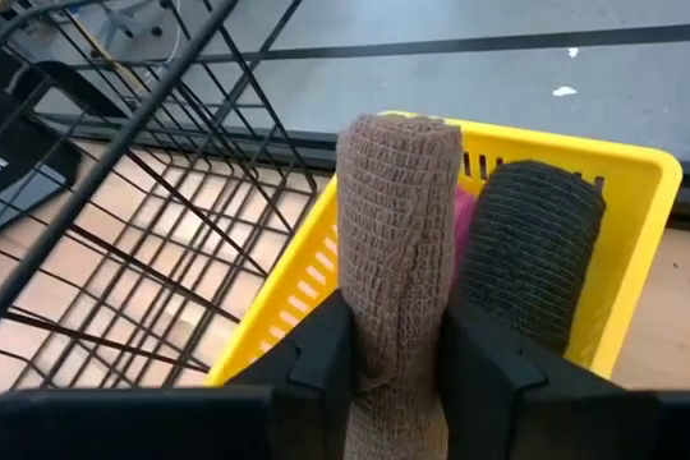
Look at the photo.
**Question:** What's the lateral misalignment of the yellow basket near (634, 171) relative to the jaws? Reply in plain English.
**Answer:** It's 0.079m to the right.

**Question:** Gripper-frame vertical error to the yellow basket near (634, 171)? Reply in plain English.
**Answer:** Target offset 0.029m up.

**Question:** What is the depth gap between the gripper fingertips and the yellow basket near (634, 171), along the approach direction only? Reply in plain English.
**Answer:** 0.031m from the fingertips.

